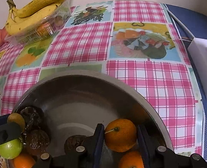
depth order the pink checked cloth at pixel <151, 72> vs the spot at pixel <94, 162> - farther: the pink checked cloth at pixel <151, 72>
depth at the steel bowl at pixel <85, 80>: 13.9 centimeters
estimated depth of the spot at pixel <81, 24>: 24.9 centimeters
